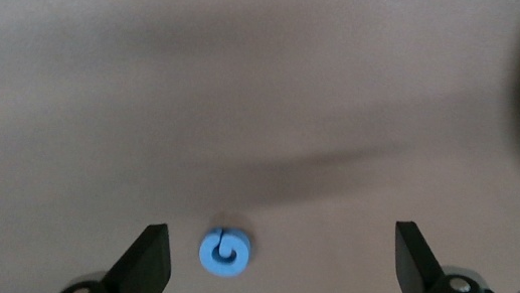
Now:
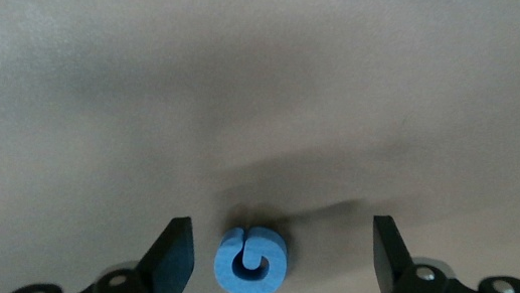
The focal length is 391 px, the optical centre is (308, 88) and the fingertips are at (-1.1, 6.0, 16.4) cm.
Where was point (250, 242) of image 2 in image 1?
[226, 239]
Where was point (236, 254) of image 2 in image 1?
[215, 246]
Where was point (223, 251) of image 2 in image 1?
[206, 243]
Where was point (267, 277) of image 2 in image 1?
[235, 262]
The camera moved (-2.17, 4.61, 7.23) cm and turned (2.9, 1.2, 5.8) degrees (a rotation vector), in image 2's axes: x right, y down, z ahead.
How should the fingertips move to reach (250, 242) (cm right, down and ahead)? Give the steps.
Same point in image 1: (226, 239)
Lens distortion: small
Without the rotation = (226, 239) rotated by (-2.9, -1.2, -5.8) degrees = (233, 271)
Shift in y = 271 - 242 = 29 px
Pixels from centre = 271 - 88 = 183 px
Depth = (focal length * move down - pixels from centre * move ahead) / shift = (391 * 4.61 - 183 * 7.23) / 29 = (1802.51 - 1323.09) / 29 = 479.42 / 29 = 16.5 cm
Right of the camera = (x - centre x) * depth / focal length = (250 - 308) * 16.5 / 391 = -2.4 cm
Down from the camera = (y - centre y) * depth / focal length = (242 - 88) * 16.5 / 391 = 6.5 cm
From the fingertips = (right, down, depth) - fingertips = (-2.4, 6.5, 16.5) - (-1.1, 6.0, 16.4) = (-1.3, 0.5, 0.1) cm
Between the fingers? yes
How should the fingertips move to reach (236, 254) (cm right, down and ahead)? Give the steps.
Same point in image 1: (215, 246)
Lens distortion: small
Without the rotation = (215, 246) rotated by (-2.9, -1.2, -5.8) degrees = (222, 280)
Shift in y = 280 - 254 = 26 px
Pixels from centre = 280 - 88 = 192 px
Depth = (focal length * move down - pixels from centre * move ahead) / shift = (391 * 4.61 - 192 * 7.23) / 26 = (1802.51 - 1388.16) / 26 = 414.35 / 26 = 15.9 cm
Right of the camera = (x - centre x) * depth / focal length = (236 - 308) * 15.9 / 391 = -2.9 cm
Down from the camera = (y - centre y) * depth / focal length = (254 - 88) * 15.9 / 391 = 6.8 cm
From the fingertips = (right, down, depth) - fingertips = (-2.9, 6.8, 15.9) - (-1.1, 6.0, 16.4) = (-1.8, 0.8, -0.5) cm
Between the fingers? yes
